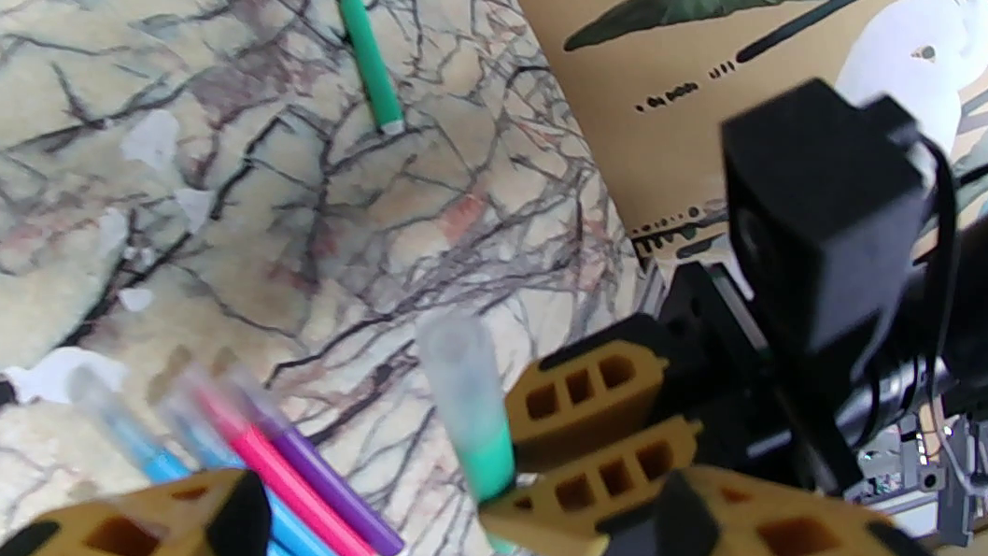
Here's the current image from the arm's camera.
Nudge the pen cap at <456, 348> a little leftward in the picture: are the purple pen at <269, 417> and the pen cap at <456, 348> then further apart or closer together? closer together
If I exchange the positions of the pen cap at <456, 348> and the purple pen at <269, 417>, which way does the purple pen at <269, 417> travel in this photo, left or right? right
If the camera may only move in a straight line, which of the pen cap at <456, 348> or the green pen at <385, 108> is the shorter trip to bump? the pen cap
